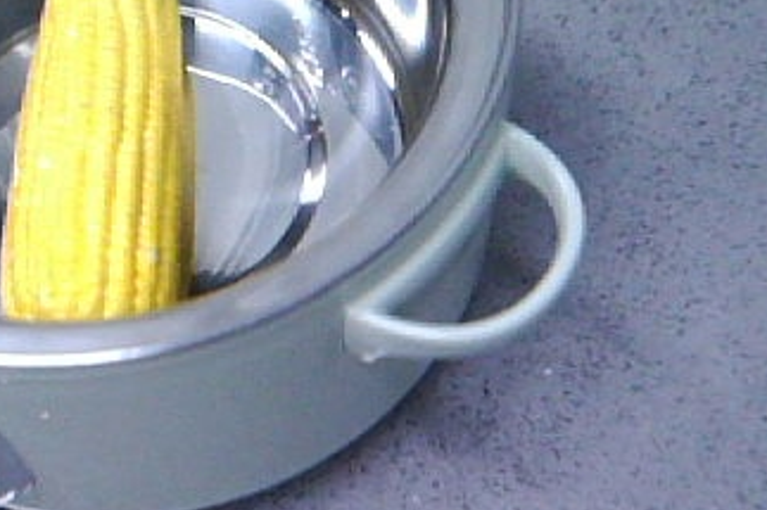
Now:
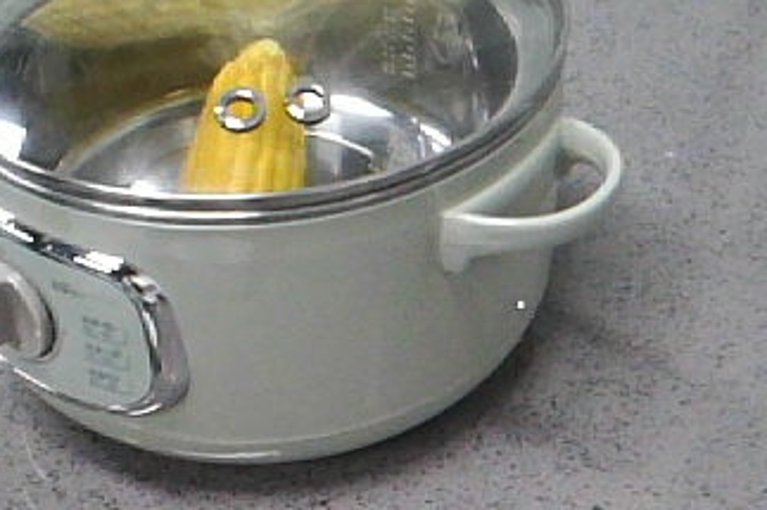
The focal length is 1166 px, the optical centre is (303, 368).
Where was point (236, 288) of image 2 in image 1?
[80, 420]
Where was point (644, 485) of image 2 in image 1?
[583, 506]
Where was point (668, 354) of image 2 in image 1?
[622, 316]
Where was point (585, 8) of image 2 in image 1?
out of view
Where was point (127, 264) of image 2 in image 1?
out of view
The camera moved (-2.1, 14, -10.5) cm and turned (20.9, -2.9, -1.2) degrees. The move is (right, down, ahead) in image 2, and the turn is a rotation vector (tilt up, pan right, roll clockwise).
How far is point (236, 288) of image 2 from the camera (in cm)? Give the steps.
In image 1: (80, 420)
Lens distortion: small
Corrected for the turn = (80, 420) rotated by (-20.9, 2.9, 1.2) degrees = (119, 867)
Shift in y = 867 − 288 = 579 px
Pixels from centre = 867 − 368 = 499 px
Depth = (focal length × move down − pixels from centre × move ahead) ÷ shift = (1166 × 14 − 499 × (-10.5)) ÷ 579 = (16324 − (-5239.5)) ÷ 579 = 21563.5 ÷ 579 = 37.2 cm
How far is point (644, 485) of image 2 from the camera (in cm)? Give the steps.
In image 1: (583, 506)
Lens distortion: small
Corrected for the turn = (583, 506) rotated by (-20.9, 2.9, 1.2) degrees = (677, 993)
Shift in y = 993 − 485 = 508 px
Pixels from centre = 993 − 368 = 625 px
Depth = (focal length × move down − pixels from centre × move ahead) ÷ shift = (1166 × 14 − 625 × (-10.5)) ÷ 508 = (16324 − (-6562.5)) ÷ 508 = 22886.5 ÷ 508 = 45.1 cm
